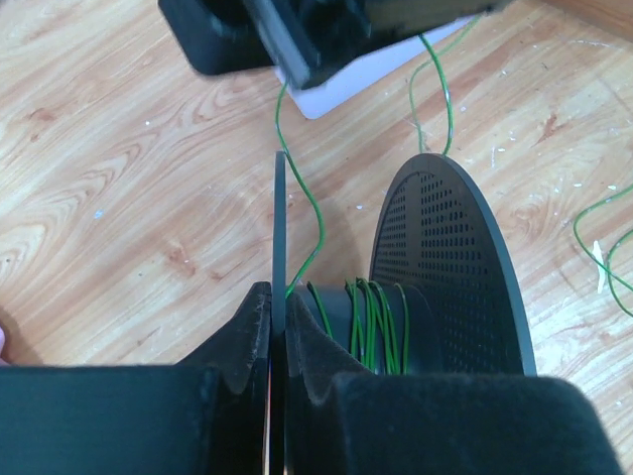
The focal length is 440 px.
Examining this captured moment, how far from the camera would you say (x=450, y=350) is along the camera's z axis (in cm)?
15.7

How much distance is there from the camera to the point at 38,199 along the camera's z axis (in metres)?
0.341

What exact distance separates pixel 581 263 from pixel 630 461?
12.4cm

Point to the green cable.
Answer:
(365, 320)

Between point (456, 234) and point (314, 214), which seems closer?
point (456, 234)

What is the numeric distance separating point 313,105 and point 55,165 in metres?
0.219

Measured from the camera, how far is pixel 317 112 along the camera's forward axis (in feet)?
1.091

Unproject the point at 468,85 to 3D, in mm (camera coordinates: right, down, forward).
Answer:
(110, -111, 329)

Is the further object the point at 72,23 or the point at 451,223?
the point at 72,23

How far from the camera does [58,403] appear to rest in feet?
0.100

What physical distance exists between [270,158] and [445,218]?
0.190m

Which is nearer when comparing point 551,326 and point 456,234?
point 456,234

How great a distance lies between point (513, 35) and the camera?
0.333 metres

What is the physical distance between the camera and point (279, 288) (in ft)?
0.405

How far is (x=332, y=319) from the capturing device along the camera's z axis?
17.4 cm

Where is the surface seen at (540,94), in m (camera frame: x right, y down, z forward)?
(0.159, -0.102, 0.323)

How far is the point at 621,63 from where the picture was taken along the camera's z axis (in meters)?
0.323

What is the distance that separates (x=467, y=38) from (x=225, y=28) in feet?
0.992
